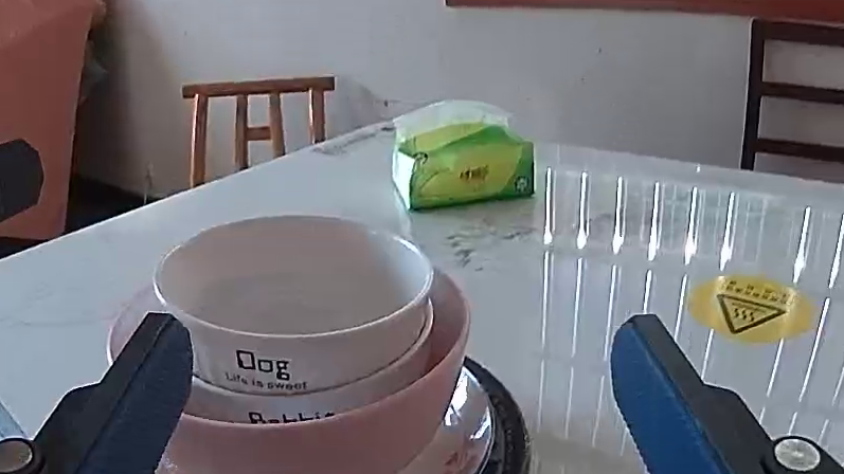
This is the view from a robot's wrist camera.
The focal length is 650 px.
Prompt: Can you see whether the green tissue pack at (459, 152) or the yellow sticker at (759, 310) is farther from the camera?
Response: green tissue pack

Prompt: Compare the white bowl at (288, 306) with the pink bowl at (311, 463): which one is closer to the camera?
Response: pink bowl

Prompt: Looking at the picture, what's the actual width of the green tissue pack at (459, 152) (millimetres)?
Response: 142

